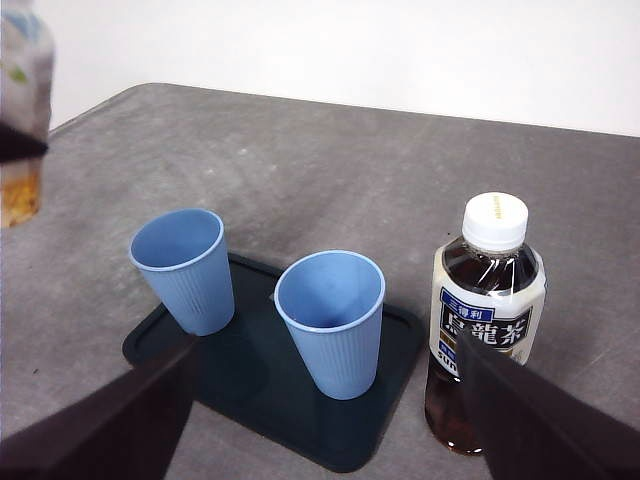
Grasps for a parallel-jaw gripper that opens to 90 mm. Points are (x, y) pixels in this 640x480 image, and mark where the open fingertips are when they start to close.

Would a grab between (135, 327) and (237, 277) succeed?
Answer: No

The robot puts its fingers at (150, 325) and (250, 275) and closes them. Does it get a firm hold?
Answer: No

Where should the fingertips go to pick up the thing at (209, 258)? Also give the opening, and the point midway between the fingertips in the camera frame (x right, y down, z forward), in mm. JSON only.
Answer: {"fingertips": [[136, 279], [232, 241]], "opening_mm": 90, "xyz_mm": [-130, 19, 415]}

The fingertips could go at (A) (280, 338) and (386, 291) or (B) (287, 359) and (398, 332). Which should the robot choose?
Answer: A

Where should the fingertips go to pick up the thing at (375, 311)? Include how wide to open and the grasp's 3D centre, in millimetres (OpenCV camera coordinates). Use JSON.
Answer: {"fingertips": [[274, 317], [389, 300]], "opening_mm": 90, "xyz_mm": [3, 54, 347]}

